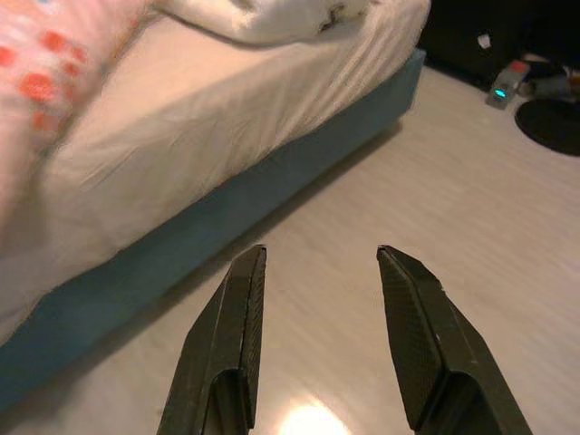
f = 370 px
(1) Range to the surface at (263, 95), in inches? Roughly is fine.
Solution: approx. 24 inches
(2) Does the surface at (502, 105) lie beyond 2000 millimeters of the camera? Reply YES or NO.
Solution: NO
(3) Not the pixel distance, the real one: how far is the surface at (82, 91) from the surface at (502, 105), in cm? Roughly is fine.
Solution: approx. 135 centimeters
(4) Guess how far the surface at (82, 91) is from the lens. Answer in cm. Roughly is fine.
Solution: approx. 52 centimeters
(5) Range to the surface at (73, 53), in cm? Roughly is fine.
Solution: approx. 50 centimeters
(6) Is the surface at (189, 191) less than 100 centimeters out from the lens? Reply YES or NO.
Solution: YES
